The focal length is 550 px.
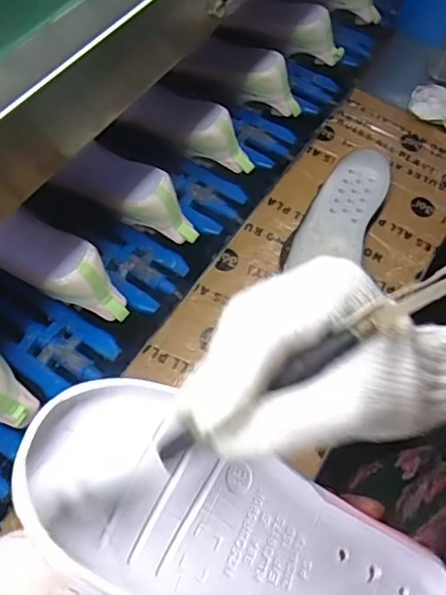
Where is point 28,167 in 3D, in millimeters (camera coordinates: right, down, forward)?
(-252, -171, 708)

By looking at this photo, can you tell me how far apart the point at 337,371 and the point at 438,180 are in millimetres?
593

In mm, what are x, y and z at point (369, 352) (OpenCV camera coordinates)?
(66, 23, 251)

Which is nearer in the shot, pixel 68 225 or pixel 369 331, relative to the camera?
pixel 369 331

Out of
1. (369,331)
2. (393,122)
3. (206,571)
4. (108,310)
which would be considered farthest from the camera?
(393,122)

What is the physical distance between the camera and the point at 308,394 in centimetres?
25.0

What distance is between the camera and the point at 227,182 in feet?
2.619

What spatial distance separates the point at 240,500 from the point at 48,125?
0.557 meters

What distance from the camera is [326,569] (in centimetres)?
31.9

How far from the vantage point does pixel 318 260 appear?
271mm

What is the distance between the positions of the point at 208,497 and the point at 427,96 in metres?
0.670

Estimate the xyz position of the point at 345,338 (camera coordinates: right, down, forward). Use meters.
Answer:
(0.055, 0.017, 0.250)

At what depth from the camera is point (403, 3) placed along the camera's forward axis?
2.873ft

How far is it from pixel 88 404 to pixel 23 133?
0.507 metres

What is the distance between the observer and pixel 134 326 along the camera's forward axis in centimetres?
70.9

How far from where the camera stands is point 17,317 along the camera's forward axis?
0.702 m

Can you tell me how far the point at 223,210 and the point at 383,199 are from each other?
22.6 cm

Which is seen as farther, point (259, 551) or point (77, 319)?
point (77, 319)

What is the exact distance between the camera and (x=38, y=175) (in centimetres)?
71.5

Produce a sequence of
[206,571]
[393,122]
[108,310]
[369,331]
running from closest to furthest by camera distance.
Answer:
[369,331] < [206,571] < [108,310] < [393,122]

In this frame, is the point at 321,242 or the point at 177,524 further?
the point at 321,242

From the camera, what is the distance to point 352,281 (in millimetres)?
253

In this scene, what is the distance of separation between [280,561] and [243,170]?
549mm
